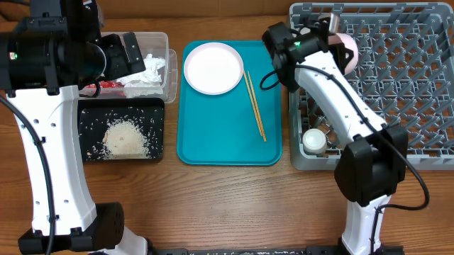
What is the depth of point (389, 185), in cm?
51.7
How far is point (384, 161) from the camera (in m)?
0.515
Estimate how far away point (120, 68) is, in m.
0.526
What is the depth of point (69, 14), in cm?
42.1
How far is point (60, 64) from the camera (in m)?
0.362
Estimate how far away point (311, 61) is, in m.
0.559
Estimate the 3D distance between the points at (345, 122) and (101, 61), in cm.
38.4
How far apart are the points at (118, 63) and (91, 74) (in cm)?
5.6
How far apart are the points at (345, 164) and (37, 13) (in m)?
0.471
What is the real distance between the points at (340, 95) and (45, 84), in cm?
41.5
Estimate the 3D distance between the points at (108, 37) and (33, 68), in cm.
18.9
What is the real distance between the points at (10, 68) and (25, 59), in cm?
2.0
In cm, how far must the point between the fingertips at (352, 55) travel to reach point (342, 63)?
3.8
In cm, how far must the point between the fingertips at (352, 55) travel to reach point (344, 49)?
9.2
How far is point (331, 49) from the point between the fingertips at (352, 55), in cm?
10.7
